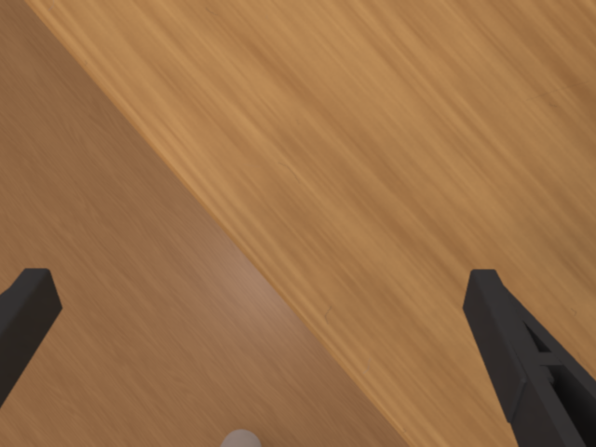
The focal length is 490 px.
Question: Roughly how far is the surface at <174, 256> from the surface at <11, 146> in the actual scene? Reply in plain English.
Answer: It comes to 46.0 centimetres.

Question: Which is the more faraway one, the surface at <372, 331> or the surface at <174, 256>? Reply in plain English.
Answer: The surface at <174, 256>, it's more distant.

Question: The surface at <11, 146> vs the surface at <564, 24>: how much deeper into the scene is the first? Reply in plain English.
Answer: The surface at <11, 146> is 99.8 centimetres farther back.

Question: Depth of the surface at <135, 143> from the viewer? Reply in plain English.
Answer: About 112.7 centimetres.

